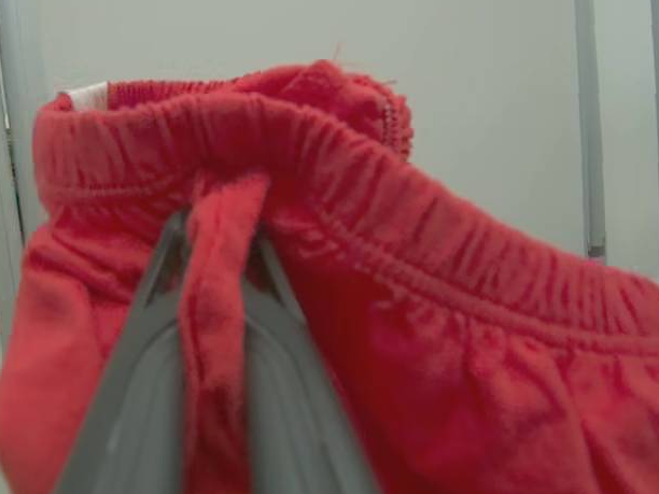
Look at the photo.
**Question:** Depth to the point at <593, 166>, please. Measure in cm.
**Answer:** I'd say 107.7 centimeters.

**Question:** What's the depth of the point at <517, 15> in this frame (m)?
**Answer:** The depth is 0.893 meters.

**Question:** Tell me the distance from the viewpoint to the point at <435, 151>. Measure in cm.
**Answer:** 78.6 centimeters from the camera.

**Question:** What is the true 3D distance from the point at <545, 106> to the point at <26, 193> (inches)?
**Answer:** About 34.0 inches, straight-line.

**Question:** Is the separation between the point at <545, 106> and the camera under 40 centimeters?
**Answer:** No.

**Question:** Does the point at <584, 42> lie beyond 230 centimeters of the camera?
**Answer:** No.

